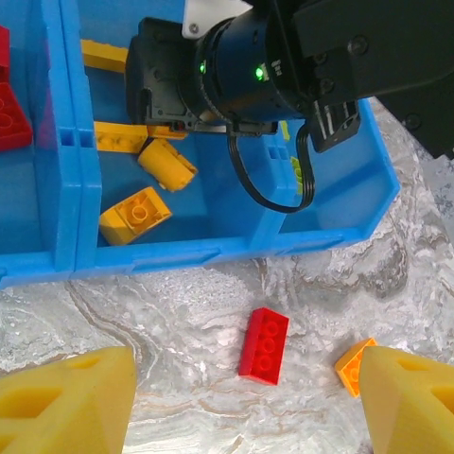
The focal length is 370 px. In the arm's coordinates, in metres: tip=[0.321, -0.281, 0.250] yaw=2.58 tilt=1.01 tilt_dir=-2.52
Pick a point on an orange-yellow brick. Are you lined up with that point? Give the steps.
Orange-yellow brick: pixel (347, 366)
Going straight down, the gripper lands at: (82, 392)
Offset right in the image ≈ 0.251 m
Offset up in the image ≈ 0.031 m
Image right, in the arm's axes = (cos(yaw), sin(yaw)) = (cos(2.58), sin(2.58)) = (-0.846, 0.533)
Image up, in the arm's axes = (-sin(yaw), cos(yaw)) = (-0.533, -0.846)
Move = offset right * image right + offset up * image up = 0.251 * (-0.846, 0.533) + 0.031 * (-0.533, -0.846) = (-0.229, 0.108) m
Target = tip + move = (0.321, -0.281) + (-0.229, 0.108) = (0.092, -0.173) m
Length of the move = sqrt((-0.229)^2 + 0.108^2) = 0.253 m
Lined up (within 0.02 m)? 0.253 >= 0.02, so no
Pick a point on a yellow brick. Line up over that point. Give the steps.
Yellow brick: pixel (130, 218)
Going straight down, the gripper lands at: (82, 392)
Offset right in the image ≈ 0.009 m
Offset up in the image ≈ 0.134 m
Image right, in the arm's axes = (cos(yaw), sin(yaw)) = (cos(2.58), sin(2.58)) = (-0.846, 0.533)
Image up, in the arm's axes = (-sin(yaw), cos(yaw)) = (-0.533, -0.846)
Move = offset right * image right + offset up * image up = 0.009 * (-0.846, 0.533) + 0.134 * (-0.533, -0.846) = (-0.079, -0.109) m
Target = tip + move = (0.321, -0.281) + (-0.079, -0.109) = (0.242, -0.390) m
Length of the move = sqrt((-0.079)^2 + (-0.109)^2) = 0.135 m
Lined up already (within 0.02 m)? 0.135 >= 0.02, so no
